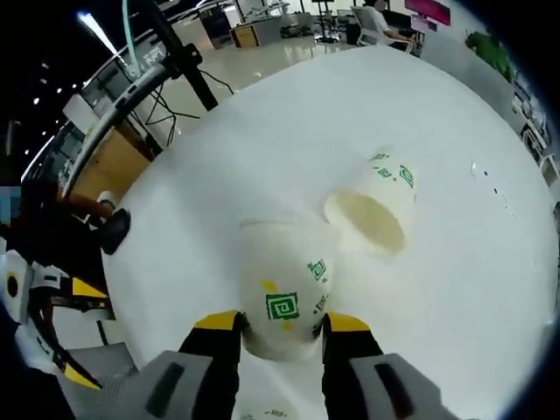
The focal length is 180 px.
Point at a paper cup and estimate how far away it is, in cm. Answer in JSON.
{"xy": [286, 267], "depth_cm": 9.0}
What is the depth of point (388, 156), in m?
0.128
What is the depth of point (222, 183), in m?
0.224
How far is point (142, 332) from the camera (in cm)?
16.9
